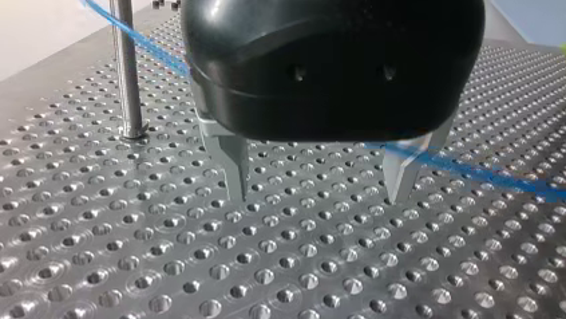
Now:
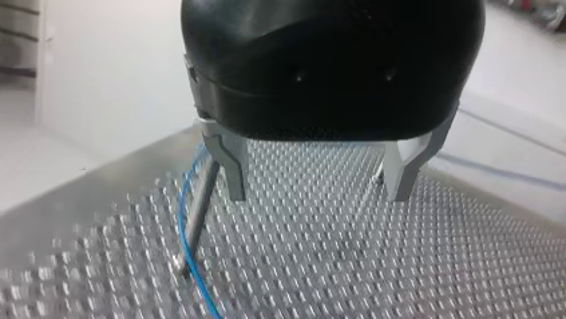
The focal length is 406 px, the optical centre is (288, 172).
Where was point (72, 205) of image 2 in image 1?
out of view
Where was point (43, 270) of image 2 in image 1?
out of view
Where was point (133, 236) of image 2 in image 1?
[64, 127]
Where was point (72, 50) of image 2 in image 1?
out of view
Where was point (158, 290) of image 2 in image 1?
[115, 159]
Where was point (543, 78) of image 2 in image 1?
out of view
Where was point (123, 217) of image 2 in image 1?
[45, 116]
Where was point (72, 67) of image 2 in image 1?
out of view
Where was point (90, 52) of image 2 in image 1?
out of view
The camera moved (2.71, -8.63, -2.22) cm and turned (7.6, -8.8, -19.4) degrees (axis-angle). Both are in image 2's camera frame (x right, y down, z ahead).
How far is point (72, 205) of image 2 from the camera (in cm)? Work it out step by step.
Match in image 1: out of view, so can't triangulate
Depth ≈ 33.5 cm
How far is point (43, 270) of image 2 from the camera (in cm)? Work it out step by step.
Match in image 1: out of view, so can't triangulate
Depth ≈ 27.3 cm
